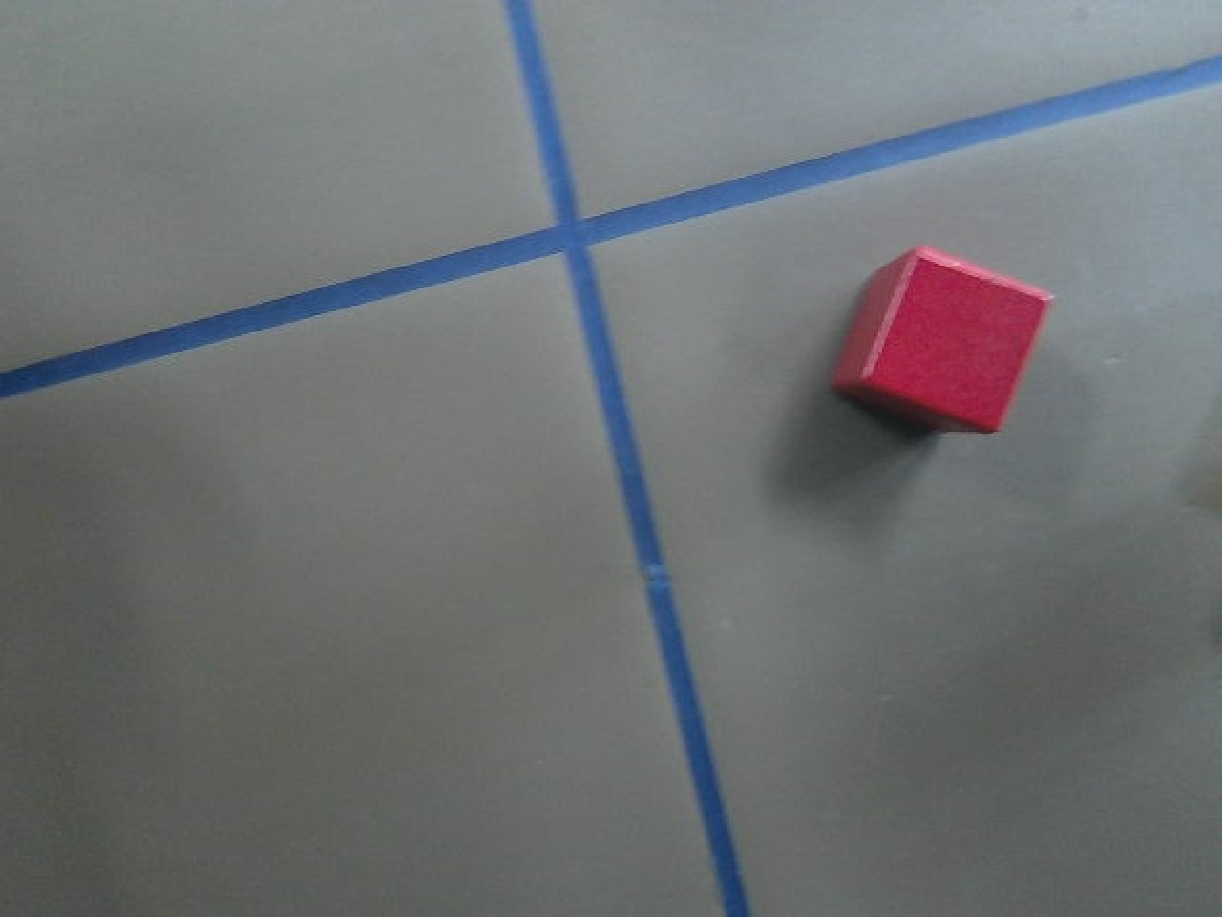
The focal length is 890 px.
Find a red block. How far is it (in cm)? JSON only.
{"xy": [940, 342], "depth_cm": 29.0}
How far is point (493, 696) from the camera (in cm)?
34.6
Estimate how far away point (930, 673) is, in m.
0.344
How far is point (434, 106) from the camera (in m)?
0.334
